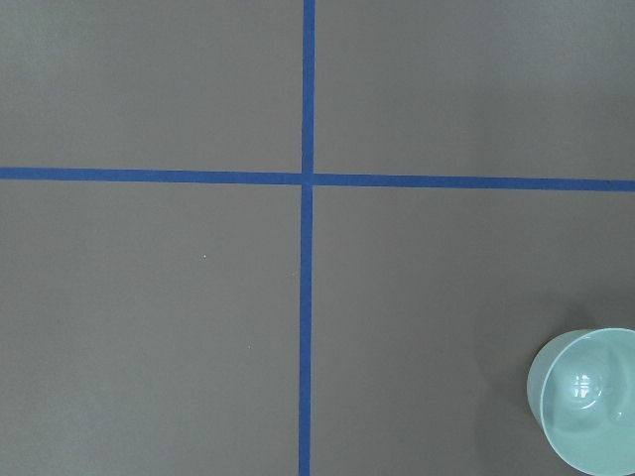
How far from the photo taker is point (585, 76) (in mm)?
400

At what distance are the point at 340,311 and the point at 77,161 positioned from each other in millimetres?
258

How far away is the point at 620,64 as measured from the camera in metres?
0.401

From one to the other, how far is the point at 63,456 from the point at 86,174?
0.798ft

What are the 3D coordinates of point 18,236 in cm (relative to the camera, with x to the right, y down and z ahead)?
(-25.3, -0.3, 38.9)

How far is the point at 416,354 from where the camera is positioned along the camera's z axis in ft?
1.312

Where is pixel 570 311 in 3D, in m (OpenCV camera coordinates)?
(0.221, 0.063, 0.402)

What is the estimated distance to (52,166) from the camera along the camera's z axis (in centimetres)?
38.9

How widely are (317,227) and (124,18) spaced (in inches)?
9.48

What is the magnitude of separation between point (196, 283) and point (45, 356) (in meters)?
0.143

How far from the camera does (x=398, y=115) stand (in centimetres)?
39.6

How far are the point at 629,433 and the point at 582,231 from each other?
17.9 centimetres

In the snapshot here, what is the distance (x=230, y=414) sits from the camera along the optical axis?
396 millimetres

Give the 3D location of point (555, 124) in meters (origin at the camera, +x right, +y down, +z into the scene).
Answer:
(0.207, -0.101, 0.400)

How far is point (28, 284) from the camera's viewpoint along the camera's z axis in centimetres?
39.0

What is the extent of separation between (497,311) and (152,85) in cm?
35.4

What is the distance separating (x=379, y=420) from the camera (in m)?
0.400

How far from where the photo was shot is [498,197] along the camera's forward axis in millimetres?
400
